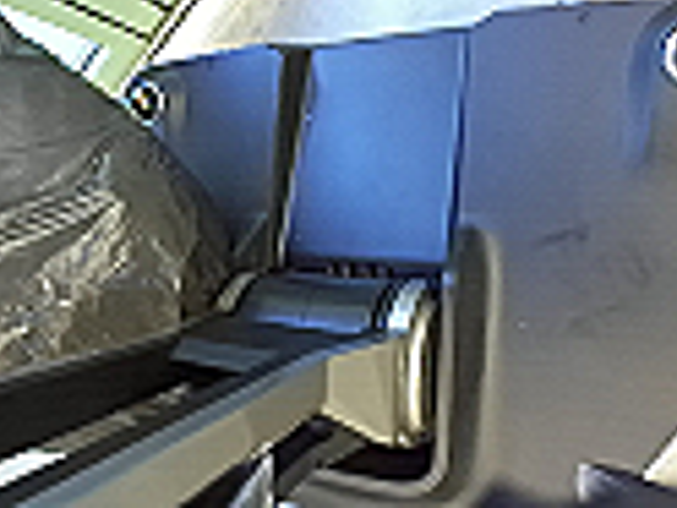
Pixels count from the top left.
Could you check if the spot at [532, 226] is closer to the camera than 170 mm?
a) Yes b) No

b)

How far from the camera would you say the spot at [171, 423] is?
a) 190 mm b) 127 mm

a)

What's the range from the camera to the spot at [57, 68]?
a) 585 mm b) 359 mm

b)

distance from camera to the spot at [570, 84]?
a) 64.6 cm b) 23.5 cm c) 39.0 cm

c)

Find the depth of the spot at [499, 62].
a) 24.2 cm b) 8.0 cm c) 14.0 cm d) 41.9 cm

d)

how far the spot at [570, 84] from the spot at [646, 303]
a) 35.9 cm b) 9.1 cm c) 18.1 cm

c)

